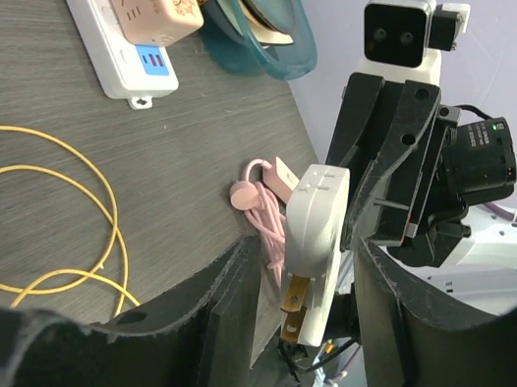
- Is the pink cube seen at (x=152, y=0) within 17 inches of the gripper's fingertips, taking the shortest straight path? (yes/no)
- Yes
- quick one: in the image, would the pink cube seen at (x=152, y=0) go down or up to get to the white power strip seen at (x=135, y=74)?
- Down
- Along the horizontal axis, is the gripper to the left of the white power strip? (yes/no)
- No
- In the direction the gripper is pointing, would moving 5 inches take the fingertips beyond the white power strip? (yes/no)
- No
